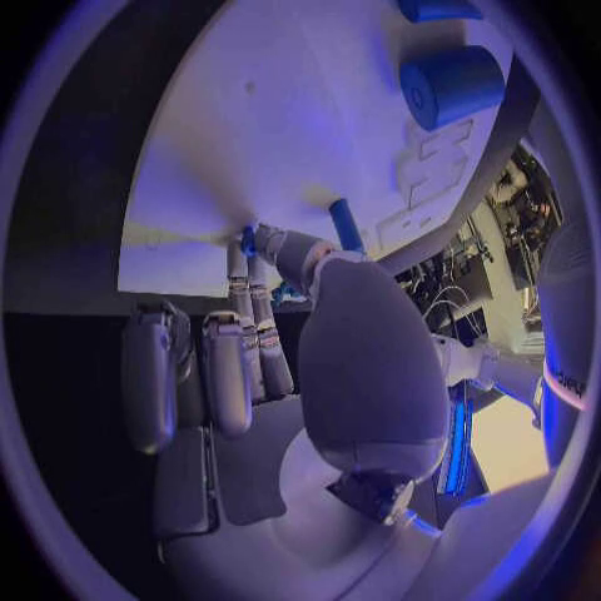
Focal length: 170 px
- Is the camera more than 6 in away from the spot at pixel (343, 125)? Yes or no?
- No.
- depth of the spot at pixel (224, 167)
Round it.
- 0.08 m.
